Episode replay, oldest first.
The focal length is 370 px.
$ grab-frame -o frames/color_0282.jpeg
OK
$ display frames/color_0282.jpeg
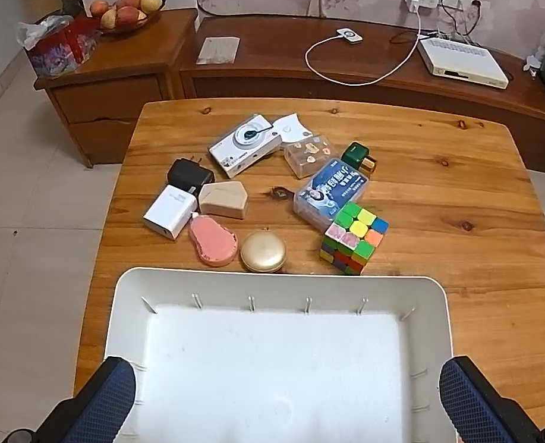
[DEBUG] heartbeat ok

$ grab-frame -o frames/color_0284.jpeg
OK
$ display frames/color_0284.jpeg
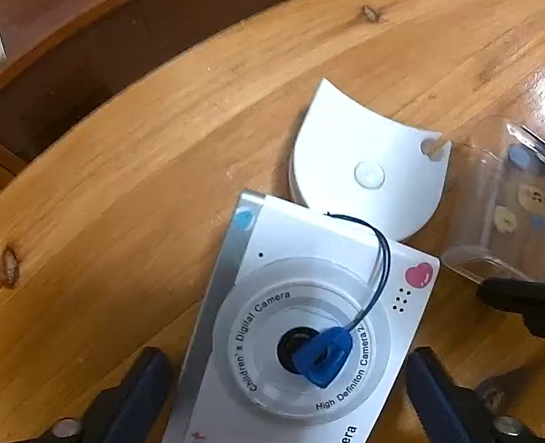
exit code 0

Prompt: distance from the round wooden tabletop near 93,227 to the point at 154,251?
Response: roughly 27 mm

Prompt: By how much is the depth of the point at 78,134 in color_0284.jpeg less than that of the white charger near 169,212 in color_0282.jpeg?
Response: 290 mm

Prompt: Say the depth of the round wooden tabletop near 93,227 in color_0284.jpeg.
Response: roughly 125 mm

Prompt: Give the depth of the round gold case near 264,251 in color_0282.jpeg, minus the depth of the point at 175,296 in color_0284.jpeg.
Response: 288 mm

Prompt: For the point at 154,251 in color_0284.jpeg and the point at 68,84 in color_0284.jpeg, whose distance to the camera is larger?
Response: the point at 68,84 in color_0284.jpeg

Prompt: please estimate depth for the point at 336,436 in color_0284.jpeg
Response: roughly 86 mm

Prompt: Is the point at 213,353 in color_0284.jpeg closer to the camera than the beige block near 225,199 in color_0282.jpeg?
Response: yes

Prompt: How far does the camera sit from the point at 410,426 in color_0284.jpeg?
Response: roughly 110 mm

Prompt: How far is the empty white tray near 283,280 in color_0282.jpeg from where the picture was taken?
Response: roughly 327 mm

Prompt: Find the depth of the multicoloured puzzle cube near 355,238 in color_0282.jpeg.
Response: roughly 376 mm

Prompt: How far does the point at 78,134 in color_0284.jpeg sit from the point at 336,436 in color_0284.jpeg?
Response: roughly 146 mm

